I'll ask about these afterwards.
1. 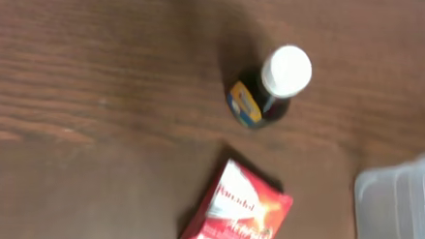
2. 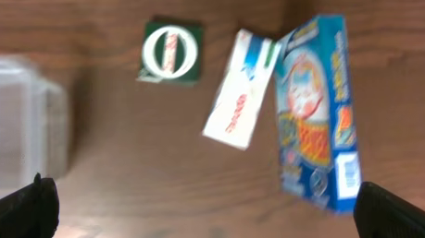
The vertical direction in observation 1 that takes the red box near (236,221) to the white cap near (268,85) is up.
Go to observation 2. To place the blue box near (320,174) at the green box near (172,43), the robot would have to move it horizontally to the left in the image.
